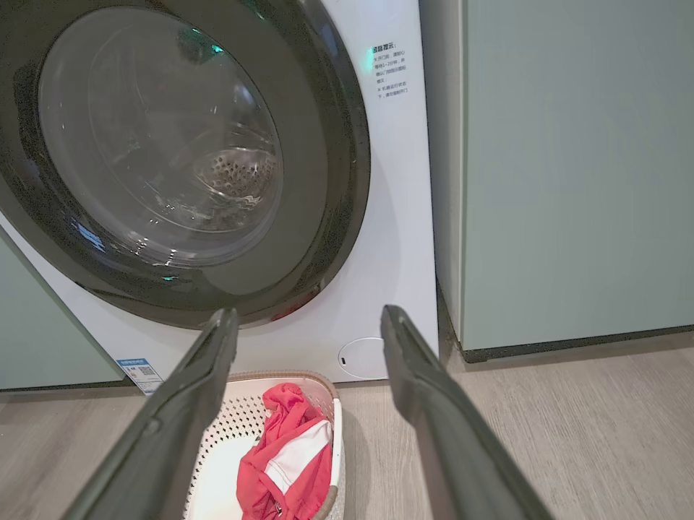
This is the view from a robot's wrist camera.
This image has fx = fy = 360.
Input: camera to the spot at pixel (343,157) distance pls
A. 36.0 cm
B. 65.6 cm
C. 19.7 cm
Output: A
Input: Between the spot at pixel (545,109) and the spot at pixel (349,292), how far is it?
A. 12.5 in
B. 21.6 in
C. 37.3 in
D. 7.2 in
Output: A
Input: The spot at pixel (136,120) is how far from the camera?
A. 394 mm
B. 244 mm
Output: A
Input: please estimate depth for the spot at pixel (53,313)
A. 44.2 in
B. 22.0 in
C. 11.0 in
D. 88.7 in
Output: B
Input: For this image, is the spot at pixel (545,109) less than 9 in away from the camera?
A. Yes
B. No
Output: B
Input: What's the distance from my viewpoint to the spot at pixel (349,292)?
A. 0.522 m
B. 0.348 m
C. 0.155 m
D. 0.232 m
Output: A
